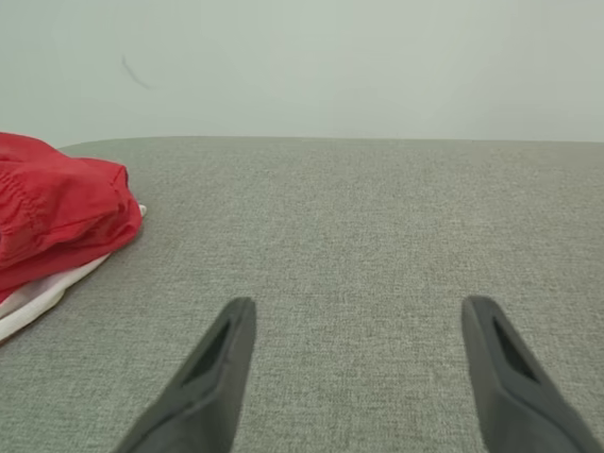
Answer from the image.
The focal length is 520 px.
The camera depth at the spot at [203, 355] is 9 cm.
In the depth comparison of the spot at [430, 4] and the spot at [84, 442], the closer one is the spot at [84, 442].
From the viewpoint of this photo, the spot at [102, 356] is 22 cm away.
A straight line from the spot at [326, 439] to the spot at [430, 4] would be 49 cm long.
